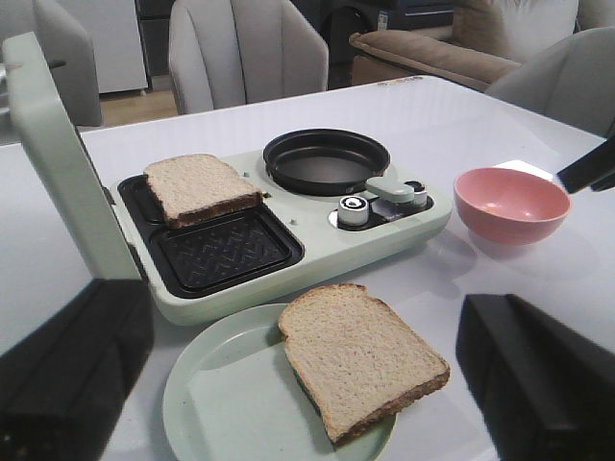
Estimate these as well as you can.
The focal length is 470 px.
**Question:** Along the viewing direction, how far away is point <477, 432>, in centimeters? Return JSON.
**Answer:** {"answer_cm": 36.9}

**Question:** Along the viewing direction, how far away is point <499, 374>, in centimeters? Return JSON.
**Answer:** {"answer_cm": 8.5}

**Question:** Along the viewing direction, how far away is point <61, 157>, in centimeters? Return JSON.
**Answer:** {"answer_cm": 29.1}

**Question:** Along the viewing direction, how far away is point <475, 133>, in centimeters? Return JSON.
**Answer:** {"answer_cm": 88.5}

